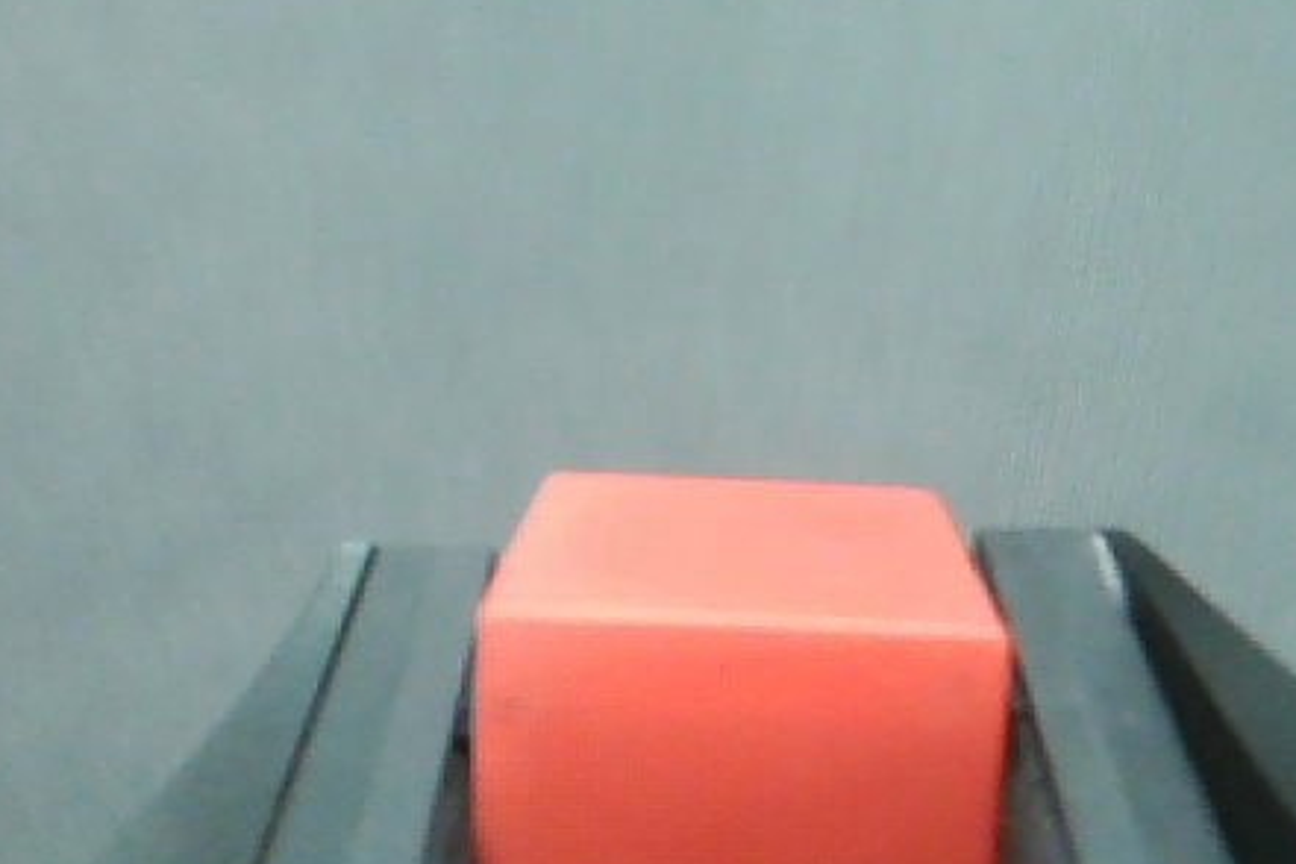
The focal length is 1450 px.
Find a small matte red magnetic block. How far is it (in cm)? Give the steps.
Pixel: (747, 677)
Opposite edges: (474, 733), (1003, 733)
Apparent span = 1003 − 474 = 529 px
Real span ≈ 3.3 cm
Distance = focal length × real span ÷ apparent span = 1450 × 3.3 ÷ 529 = 9.0 cm
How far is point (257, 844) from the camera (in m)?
0.081
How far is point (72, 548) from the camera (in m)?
0.396
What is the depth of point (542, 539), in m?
0.106
